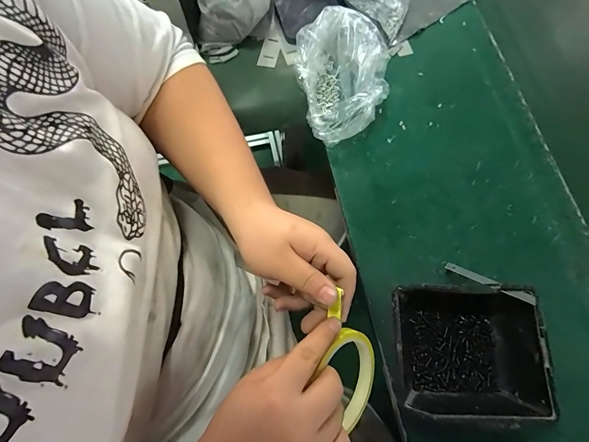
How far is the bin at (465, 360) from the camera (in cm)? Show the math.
Endpoints: (397, 352), (549, 352)
Physical size ~ 15.2 cm
Apparent size = 549 - 397 = 152 px
Focal length ~ 320 px
Depth = focal length * physical size / apparent size = 320 * 15.2 / 152 = 32.0 cm
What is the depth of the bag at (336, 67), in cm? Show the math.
Endpoints: (332, 6), (332, 146)
Physical size ~ 18.1 cm
Apparent size = 146 - 6 = 140 px
Depth = focal length * physical size / apparent size = 320 * 18.1 / 140 = 41.4 cm
